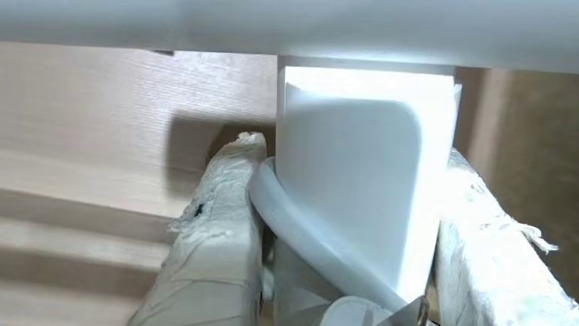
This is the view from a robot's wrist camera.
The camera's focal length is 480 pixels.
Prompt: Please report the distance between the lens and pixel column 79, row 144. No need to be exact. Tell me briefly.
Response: 455 millimetres from the camera.

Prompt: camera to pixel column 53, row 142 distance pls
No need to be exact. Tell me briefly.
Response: 451 millimetres from the camera.

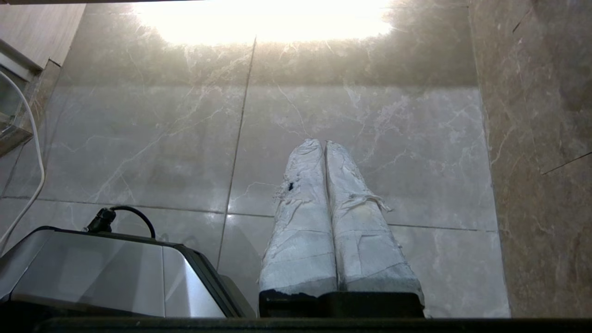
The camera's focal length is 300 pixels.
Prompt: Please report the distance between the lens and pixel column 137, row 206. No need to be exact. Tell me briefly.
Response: 681 millimetres from the camera.

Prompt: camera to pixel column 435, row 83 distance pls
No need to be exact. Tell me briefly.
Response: 714 millimetres from the camera.

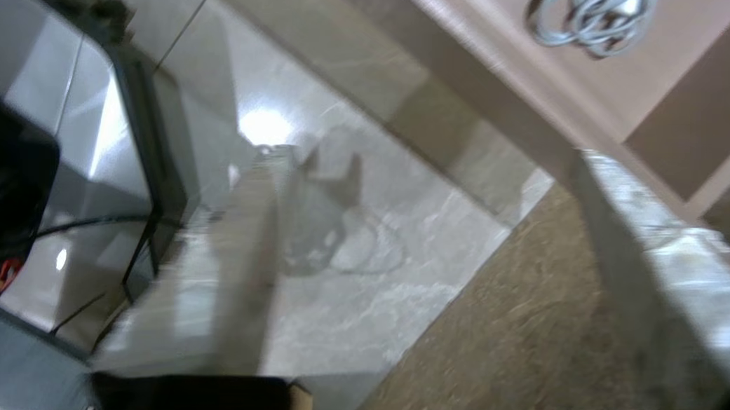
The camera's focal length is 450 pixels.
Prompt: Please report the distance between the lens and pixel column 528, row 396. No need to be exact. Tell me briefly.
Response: 513 millimetres from the camera.

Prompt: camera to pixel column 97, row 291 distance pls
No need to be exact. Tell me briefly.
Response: 511 millimetres from the camera.

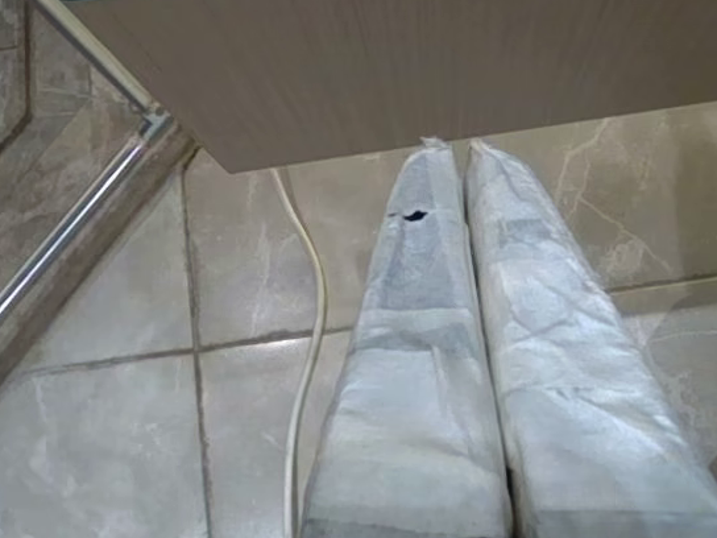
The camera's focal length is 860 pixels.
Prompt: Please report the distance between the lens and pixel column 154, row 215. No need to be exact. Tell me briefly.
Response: 651 millimetres from the camera.

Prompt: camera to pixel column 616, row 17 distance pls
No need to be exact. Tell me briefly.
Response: 325 millimetres from the camera.

